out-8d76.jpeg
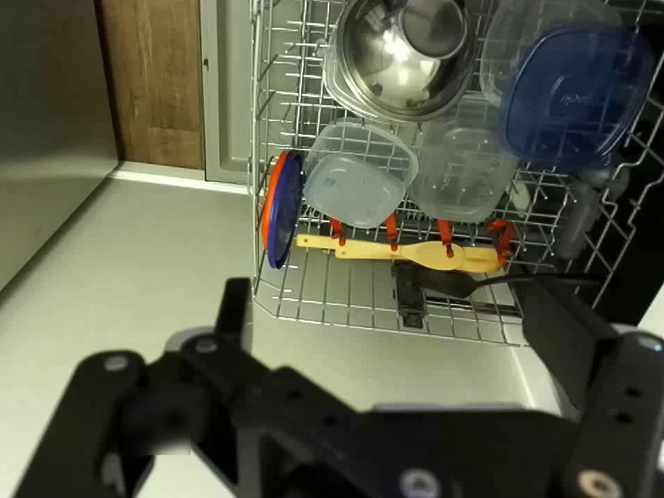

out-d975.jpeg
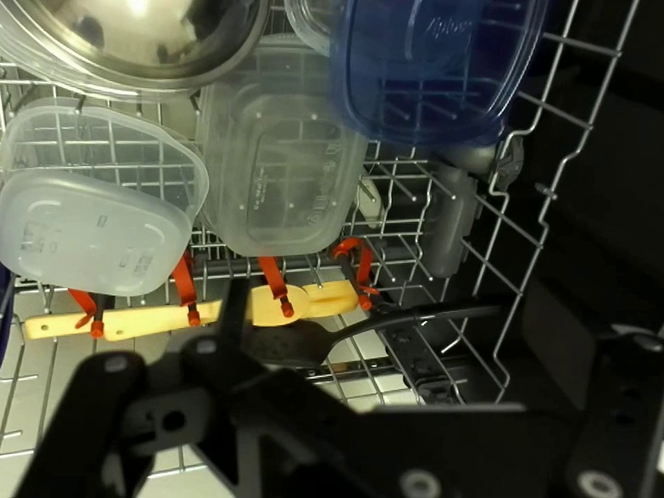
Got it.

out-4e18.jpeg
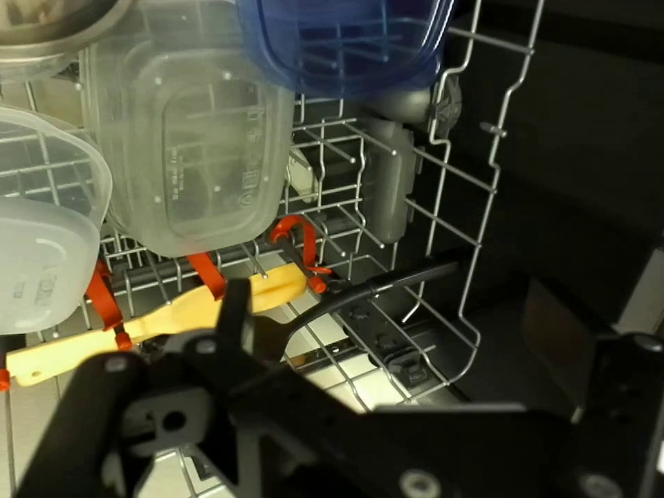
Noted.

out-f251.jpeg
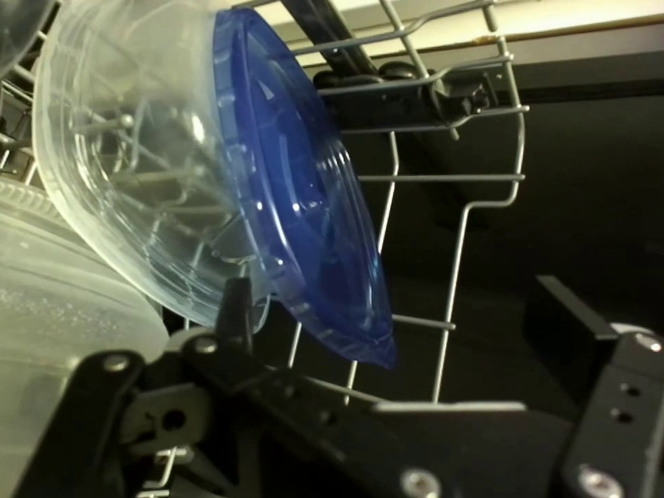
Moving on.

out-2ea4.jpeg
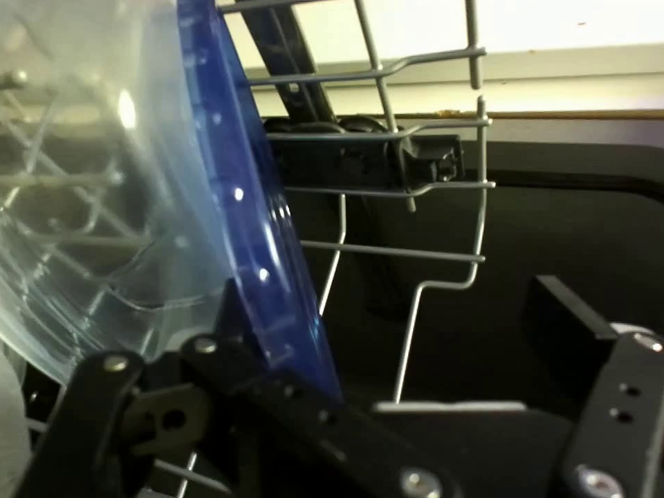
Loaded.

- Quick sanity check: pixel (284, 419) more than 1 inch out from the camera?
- yes
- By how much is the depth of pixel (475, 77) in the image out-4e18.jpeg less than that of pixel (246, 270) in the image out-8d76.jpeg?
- 27.7 inches
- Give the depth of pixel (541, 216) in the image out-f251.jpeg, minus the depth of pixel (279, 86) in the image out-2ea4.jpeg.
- 2.0 inches
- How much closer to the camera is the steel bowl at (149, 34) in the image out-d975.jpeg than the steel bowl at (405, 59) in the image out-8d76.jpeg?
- 13.0 inches
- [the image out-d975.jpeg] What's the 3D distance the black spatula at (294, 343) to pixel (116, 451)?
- 18.8 inches
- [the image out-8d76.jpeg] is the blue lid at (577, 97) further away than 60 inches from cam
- no
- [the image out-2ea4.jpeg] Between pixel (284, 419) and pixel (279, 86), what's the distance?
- 9.0 inches
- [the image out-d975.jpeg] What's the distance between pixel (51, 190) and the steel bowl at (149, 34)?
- 5.3 inches
